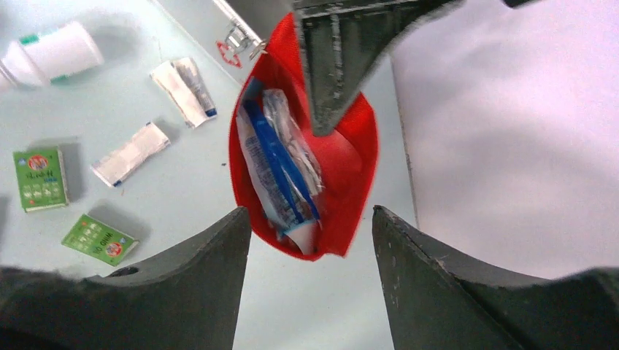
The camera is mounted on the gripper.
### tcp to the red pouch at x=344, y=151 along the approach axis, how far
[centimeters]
8

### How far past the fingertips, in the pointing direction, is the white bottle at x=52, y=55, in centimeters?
20

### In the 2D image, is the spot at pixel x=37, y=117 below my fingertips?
Nope.

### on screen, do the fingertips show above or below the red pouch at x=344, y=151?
Below.

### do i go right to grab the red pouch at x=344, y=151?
Yep.

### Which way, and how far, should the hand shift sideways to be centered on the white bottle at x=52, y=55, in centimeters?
25 left

